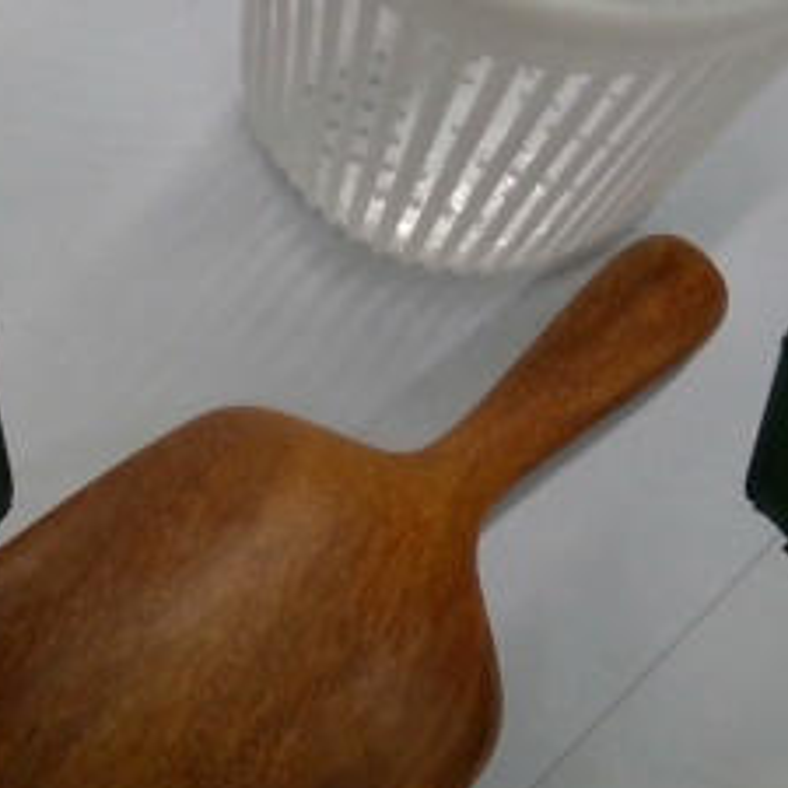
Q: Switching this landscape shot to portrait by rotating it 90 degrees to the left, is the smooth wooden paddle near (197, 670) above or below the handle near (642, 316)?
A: below
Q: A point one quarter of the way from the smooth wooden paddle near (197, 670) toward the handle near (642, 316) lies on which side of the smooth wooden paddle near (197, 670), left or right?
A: right
